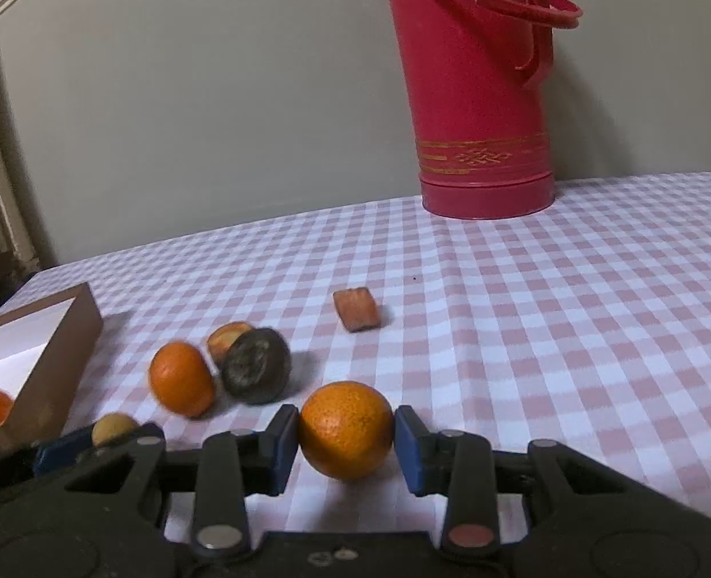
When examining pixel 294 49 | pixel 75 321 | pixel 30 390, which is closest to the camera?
pixel 30 390

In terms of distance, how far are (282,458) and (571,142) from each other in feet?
1.74

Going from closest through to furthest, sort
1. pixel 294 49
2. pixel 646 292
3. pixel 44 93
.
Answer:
pixel 646 292 < pixel 294 49 < pixel 44 93

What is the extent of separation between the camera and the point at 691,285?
0.23 meters

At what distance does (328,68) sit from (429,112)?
0.17 m

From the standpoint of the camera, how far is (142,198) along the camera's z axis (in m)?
0.58

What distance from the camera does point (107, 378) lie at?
0.27 m

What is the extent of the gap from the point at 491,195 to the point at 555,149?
183 mm

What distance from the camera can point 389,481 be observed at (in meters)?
0.16

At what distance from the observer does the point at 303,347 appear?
0.26 metres

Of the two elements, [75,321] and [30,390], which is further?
[75,321]

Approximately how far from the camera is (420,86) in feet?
1.25

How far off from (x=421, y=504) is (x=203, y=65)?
56.0 centimetres

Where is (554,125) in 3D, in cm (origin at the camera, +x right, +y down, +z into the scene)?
(24.8, -20.8, 46.9)

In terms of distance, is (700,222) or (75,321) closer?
(75,321)

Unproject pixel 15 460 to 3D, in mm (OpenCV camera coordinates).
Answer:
(-141, 69, 126)

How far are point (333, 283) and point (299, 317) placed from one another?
5.1 centimetres

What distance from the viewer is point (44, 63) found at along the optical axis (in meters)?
0.49

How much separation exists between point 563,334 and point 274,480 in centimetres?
18.6

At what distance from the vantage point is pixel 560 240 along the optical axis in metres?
0.33

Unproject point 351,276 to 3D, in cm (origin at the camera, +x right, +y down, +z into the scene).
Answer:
(-0.3, -1.0, 33.6)

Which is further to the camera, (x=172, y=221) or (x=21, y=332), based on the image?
(x=172, y=221)

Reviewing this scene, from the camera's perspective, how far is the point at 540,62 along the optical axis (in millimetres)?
313
